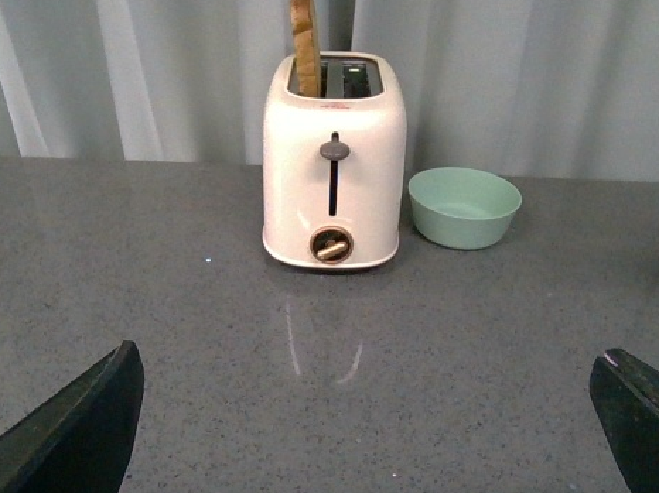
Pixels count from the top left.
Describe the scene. A cream toaster with a slice of bread sticking out of its top stands on a dark, speckled, glossy surface, with a pale green bowl to its right. A light grey curtain hangs behind them. Two dark gripper fingers reach in from the lower left and right edges.
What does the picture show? A gripper's view of a cream toaster holding bread and a pale green bowl on a dark speckled surface.
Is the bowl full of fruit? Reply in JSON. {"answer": "no"}
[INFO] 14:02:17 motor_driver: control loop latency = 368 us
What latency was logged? 368 us
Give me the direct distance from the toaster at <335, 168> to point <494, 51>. approx. 32.2 cm
